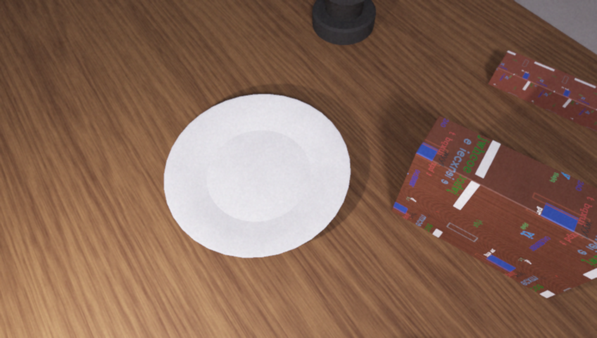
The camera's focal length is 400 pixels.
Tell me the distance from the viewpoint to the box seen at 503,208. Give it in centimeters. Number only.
39.7

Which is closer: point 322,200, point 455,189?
point 455,189

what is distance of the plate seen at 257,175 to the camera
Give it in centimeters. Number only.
56.9

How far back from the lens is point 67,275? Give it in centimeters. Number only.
51.2

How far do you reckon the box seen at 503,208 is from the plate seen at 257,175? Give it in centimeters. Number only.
31.3

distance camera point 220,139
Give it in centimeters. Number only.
59.9

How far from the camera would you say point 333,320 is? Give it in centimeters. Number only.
47.5

